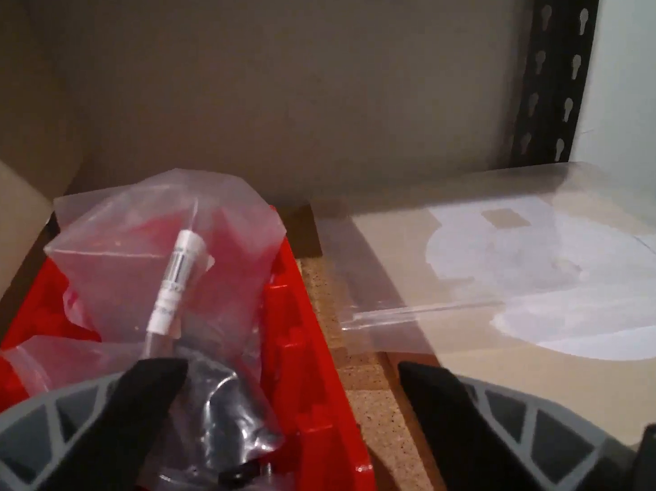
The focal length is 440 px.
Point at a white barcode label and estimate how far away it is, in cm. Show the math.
Location: (190, 248)
Opposite edges: (158, 334), (195, 233)
Apparent size = √((195 - 158)² + (334 - 233)²) = 108 px
Physical size ≈ 3.3 cm
Distance from the camera = focal length × physical size / apparent size = 440 × 3.3 / 108 = 13.4 cm
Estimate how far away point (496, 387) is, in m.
0.095
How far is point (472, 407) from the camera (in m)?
0.090
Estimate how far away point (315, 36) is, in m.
0.334
